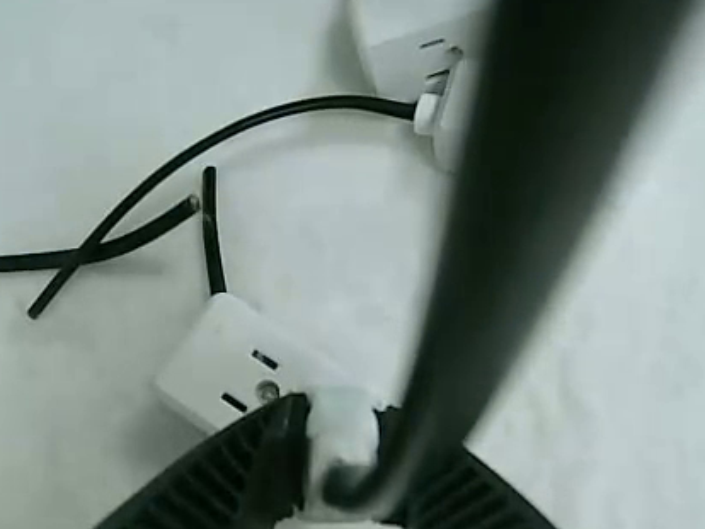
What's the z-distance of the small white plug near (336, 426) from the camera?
Approximately 12.2 cm.
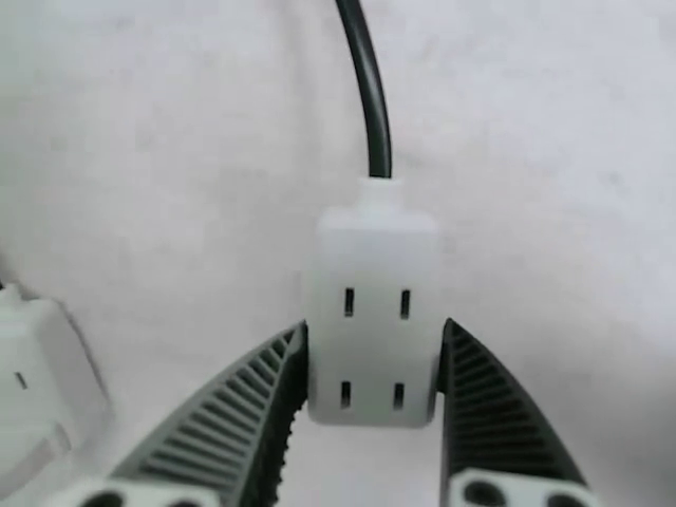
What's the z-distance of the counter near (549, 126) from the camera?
Approximately 13.1 cm.
